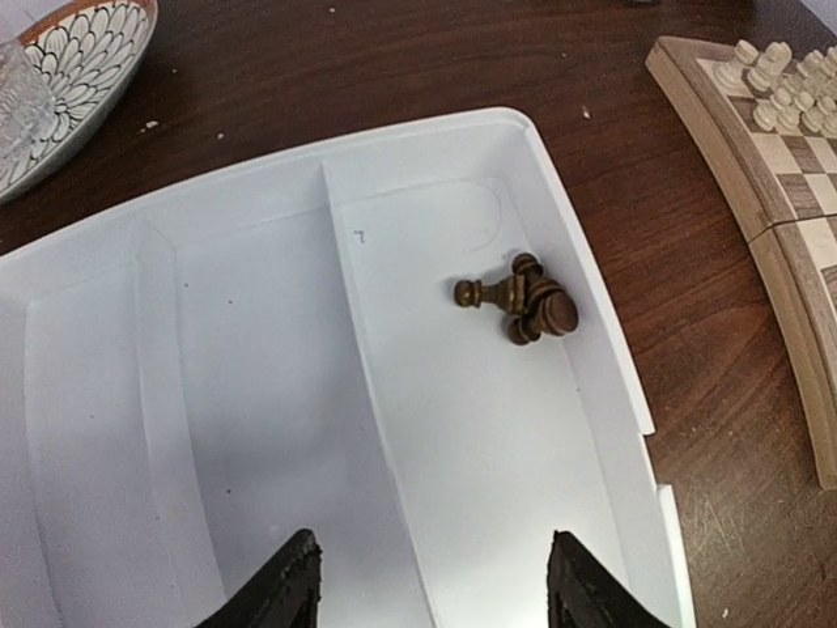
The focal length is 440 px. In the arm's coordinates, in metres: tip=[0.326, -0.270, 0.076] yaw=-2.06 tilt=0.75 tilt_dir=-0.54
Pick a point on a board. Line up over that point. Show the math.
Board: pixel (777, 175)
Going straight down, the gripper lands at: (427, 524)
Gap right in the picture ≈ 0.195 m
Gap up in the picture ≈ 0.160 m
Picture right, in the arm's axes = (cos(yaw), sin(yaw)) = (cos(-2.06), sin(-2.06)) = (-0.470, -0.883)
Picture up, in the arm's axes = (-sin(yaw), cos(yaw)) = (0.883, -0.470)
Move = gap right × picture right + gap up × picture up = 0.195 × (-0.470, -0.883) + 0.160 × (0.883, -0.470) = (0.050, -0.247) m
New position = tip + move = (0.326, -0.270) + (0.050, -0.247) = (0.376, -0.517) m
Distance to move = √(0.050² + (-0.247)²) = 0.252 m
Lined up already (within 0.02 m)? 0.252 ≥ 0.02, so no
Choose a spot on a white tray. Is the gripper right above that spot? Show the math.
White tray: pixel (245, 363)
Going straight down, the gripper lands at: (427, 524)
Gap right in the picture ≈ -0.073 m
Gap up in the picture ≈ 0.060 m
Picture right, in the arm's axes = (cos(yaw), sin(yaw)) = (cos(-2.06), sin(-2.06)) = (-0.470, -0.883)
Picture up, in the arm's axes = (-sin(yaw), cos(yaw)) = (0.883, -0.470)
Move = gap right × picture right + gap up × picture up = -0.073 × (-0.470, -0.883) + 0.060 × (0.883, -0.470) = (0.087, 0.036) m
New position = tip + move = (0.326, -0.270) + (0.087, 0.036) = (0.413, -0.234) m
Distance to move = √(0.087² + 0.036²) = 0.094 m
Lined up (within 0.02 m)? 0.094 ≥ 0.02, so no
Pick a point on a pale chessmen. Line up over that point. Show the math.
Pale chessmen: pixel (727, 72)
Going straight down, the gripper lands at: (427, 524)
Gap right in the picture ≈ 0.182 m
Gap up in the picture ≈ 0.232 m
Picture right, in the arm's axes = (cos(yaw), sin(yaw)) = (cos(-2.06), sin(-2.06)) = (-0.470, -0.883)
Picture up, in the arm's axes = (-sin(yaw), cos(yaw)) = (0.883, -0.470)
Move = gap right × picture right + gap up × picture up = 0.182 × (-0.470, -0.883) + 0.232 × (0.883, -0.470) = (0.119, -0.270) m
New position = tip + move = (0.326, -0.270) + (0.119, -0.270) = (0.445, -0.540) m
Distance to move = √(0.119² + (-0.270)²) = 0.295 m
Lined up already (within 0.02 m)? 0.295 ≥ 0.02, so no
